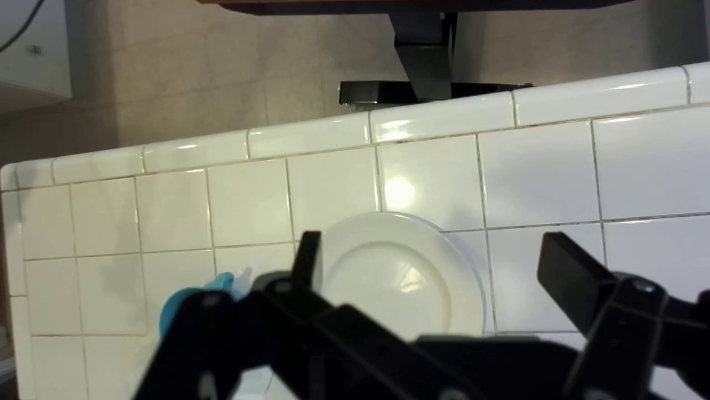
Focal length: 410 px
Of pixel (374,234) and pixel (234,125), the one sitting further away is pixel (234,125).
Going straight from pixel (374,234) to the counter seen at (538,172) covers 18.4 cm.
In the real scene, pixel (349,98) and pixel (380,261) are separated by 90.7 cm, point to point.
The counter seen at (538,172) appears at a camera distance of 42.5 cm.
